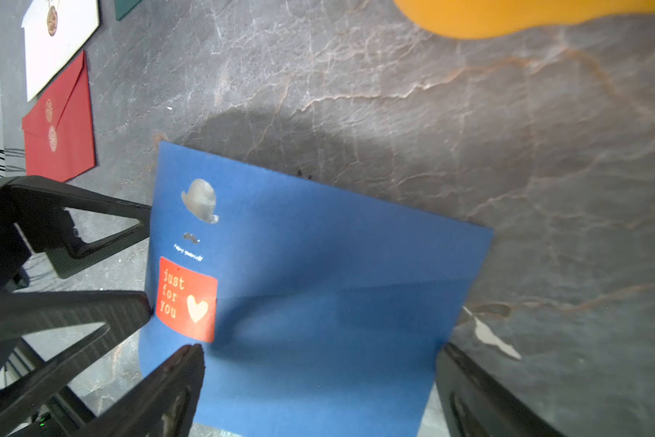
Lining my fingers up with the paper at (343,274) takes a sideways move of ten millimetres right.
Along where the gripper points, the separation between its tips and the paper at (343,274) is twenty-three millimetres.
